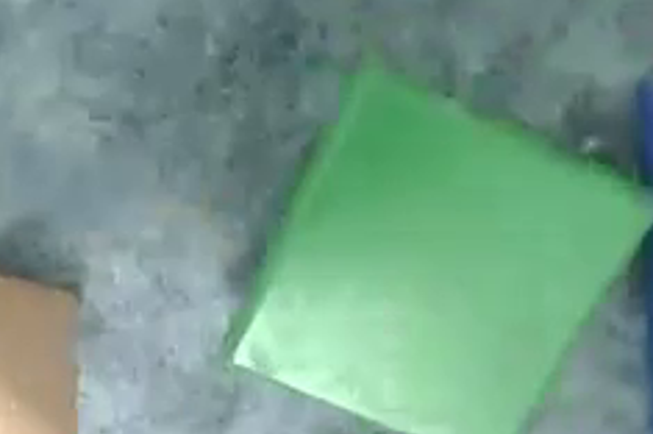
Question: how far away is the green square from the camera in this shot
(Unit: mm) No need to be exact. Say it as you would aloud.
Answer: one hundred forty-one millimetres

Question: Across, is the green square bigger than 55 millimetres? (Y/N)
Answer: N

